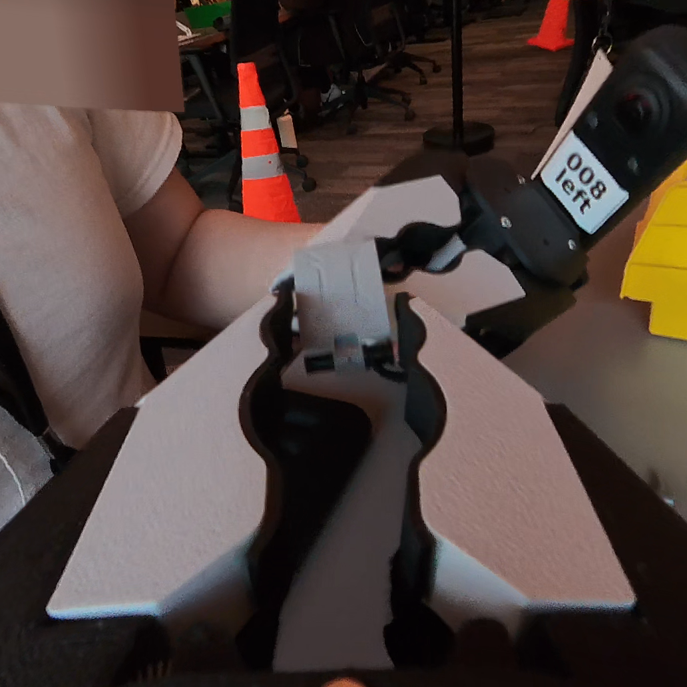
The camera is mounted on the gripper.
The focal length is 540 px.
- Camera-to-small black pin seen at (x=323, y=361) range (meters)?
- about 0.141 meters
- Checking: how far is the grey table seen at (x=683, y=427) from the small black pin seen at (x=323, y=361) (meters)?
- about 0.221 meters
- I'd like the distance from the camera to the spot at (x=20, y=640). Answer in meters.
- about 0.061 meters
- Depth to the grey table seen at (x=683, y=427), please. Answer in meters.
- about 0.267 meters
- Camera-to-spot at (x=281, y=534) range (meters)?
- about 0.234 meters
